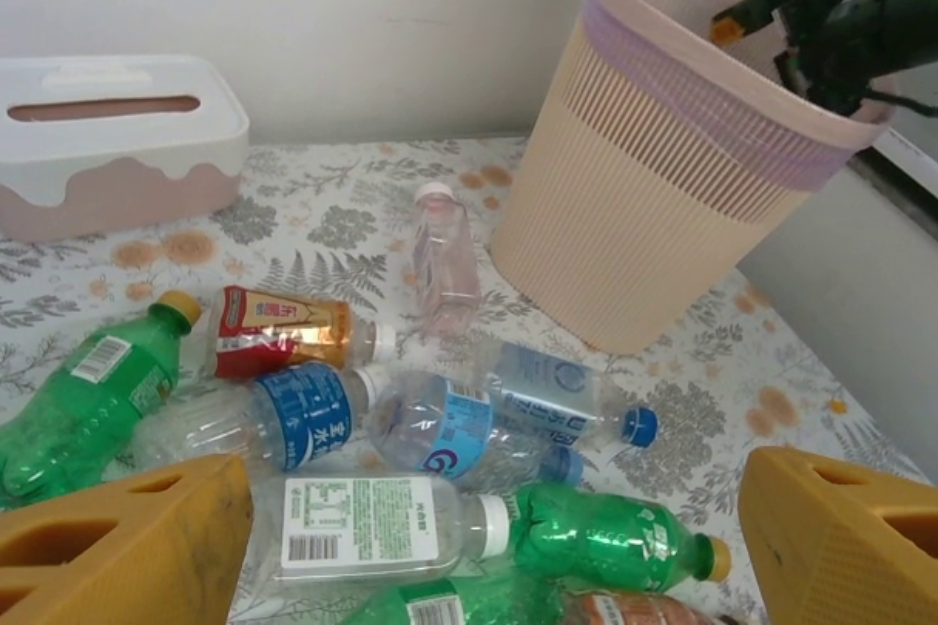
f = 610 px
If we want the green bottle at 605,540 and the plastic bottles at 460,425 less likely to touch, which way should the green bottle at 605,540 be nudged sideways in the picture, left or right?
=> right
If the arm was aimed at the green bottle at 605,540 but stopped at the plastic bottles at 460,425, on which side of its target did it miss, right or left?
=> left
